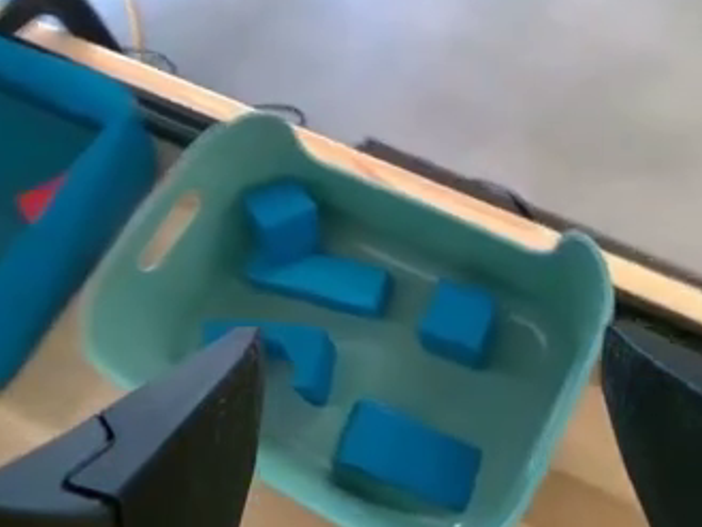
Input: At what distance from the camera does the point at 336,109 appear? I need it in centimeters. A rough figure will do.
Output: 156 centimeters
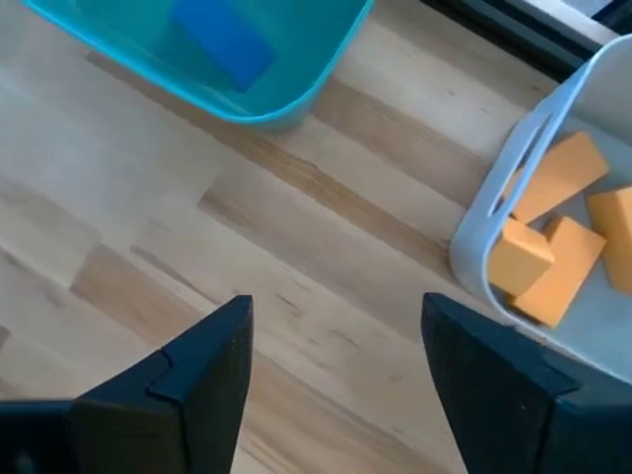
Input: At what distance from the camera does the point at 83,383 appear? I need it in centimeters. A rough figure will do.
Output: 27 centimeters
